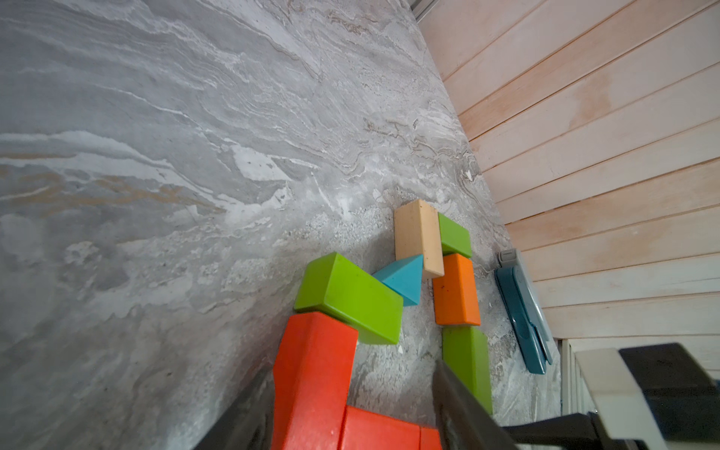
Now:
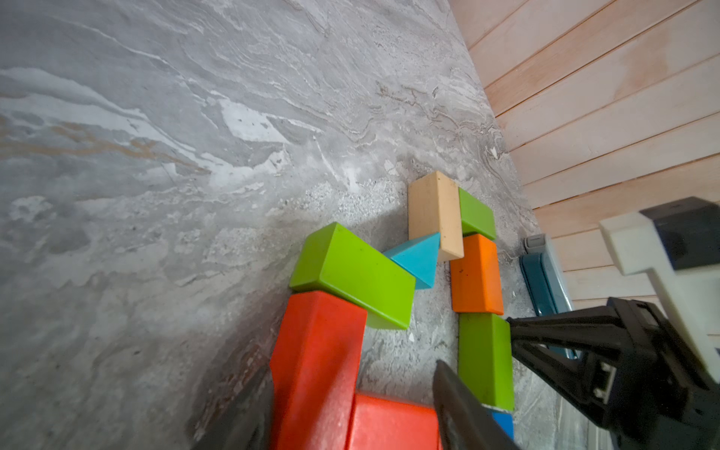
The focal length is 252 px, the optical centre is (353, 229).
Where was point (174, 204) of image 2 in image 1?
[197, 241]
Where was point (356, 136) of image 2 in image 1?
[348, 169]
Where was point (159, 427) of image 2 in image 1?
[188, 439]
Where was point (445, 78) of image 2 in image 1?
[424, 110]
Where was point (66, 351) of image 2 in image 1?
[111, 375]
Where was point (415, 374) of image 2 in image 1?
[405, 383]
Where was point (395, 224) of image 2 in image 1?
[383, 247]
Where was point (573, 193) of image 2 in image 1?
[540, 210]
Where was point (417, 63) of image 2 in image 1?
[399, 98]
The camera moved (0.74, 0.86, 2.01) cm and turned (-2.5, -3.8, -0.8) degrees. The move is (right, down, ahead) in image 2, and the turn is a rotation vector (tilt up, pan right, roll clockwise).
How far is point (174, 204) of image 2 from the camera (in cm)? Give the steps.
Match in image 1: (197, 241)
Lens distortion: small
With the camera's turn undone = (197, 241) rotated by (2.5, 3.8, 0.8) degrees = (219, 228)
Shift in x = 219 - 174 = 45 px
Pixels from centre = 219 - 353 = -134 px
Depth = (focal length * move right - pixels from centre * move ahead) / shift = (252 * 0.74 - (-134) * 2.01) / 45 = (186.48 - (-269.34)) / 45 = 455.82 / 45 = 10.1 cm
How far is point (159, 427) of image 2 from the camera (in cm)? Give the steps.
Match in image 1: (188, 439)
Lens distortion: small, but non-square pixels can throw off triangulation
Depth by eye: about 8.6 cm
